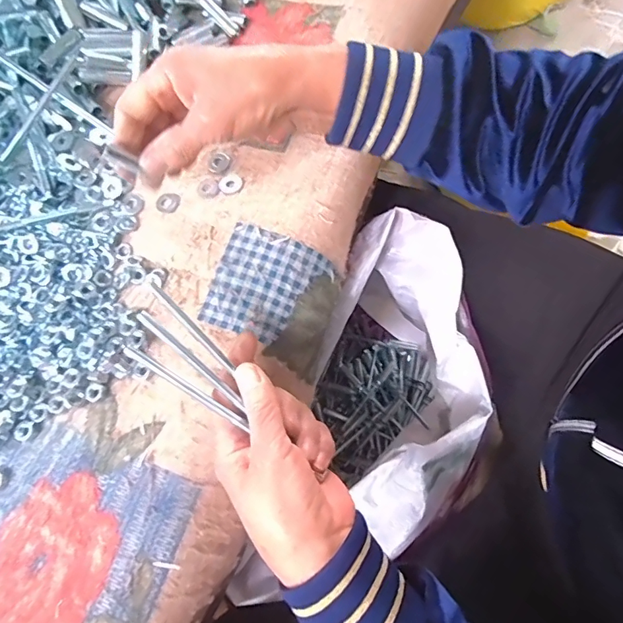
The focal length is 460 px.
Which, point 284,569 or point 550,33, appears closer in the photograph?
point 284,569

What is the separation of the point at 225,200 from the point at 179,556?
26.0 cm

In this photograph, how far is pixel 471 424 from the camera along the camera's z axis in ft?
1.30

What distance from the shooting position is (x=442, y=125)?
0.941 ft

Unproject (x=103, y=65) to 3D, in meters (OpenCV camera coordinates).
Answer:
(-0.187, -0.221, 0.410)

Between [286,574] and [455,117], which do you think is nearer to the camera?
[286,574]

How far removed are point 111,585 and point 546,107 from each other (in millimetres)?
402

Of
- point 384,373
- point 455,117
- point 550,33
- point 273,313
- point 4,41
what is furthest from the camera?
point 550,33

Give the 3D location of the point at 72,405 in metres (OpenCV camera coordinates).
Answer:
(-0.171, 0.067, 0.328)

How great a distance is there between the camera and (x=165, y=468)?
0.31m

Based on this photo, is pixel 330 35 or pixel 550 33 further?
pixel 550 33

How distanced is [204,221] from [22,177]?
0.527 feet

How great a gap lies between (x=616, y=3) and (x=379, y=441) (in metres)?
1.19

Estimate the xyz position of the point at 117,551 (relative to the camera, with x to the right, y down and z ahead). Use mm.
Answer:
(-125, 154, 294)

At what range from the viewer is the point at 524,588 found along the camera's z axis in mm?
356

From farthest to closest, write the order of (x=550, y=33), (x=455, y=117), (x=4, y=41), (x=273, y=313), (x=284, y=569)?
(x=550, y=33) > (x=4, y=41) > (x=273, y=313) > (x=455, y=117) > (x=284, y=569)

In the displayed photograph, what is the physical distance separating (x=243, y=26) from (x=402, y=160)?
225 millimetres

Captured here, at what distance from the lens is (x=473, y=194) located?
31.7cm

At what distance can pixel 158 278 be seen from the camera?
0.36 metres

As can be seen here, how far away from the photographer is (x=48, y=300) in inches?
13.39

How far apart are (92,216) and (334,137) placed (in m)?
0.21

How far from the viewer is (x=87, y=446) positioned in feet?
1.05

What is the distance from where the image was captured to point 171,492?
0.30 m
